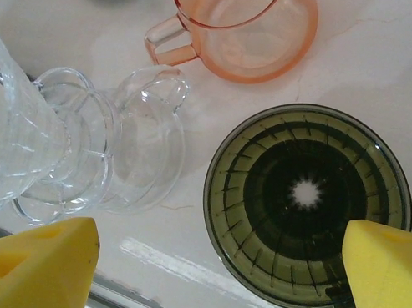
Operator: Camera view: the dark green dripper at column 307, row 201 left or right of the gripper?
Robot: right
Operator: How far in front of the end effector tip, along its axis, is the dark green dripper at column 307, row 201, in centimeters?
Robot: 12.2
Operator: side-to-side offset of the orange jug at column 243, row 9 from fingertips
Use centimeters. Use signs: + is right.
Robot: 2.0
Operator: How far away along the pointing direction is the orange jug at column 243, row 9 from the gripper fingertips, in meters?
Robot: 0.230
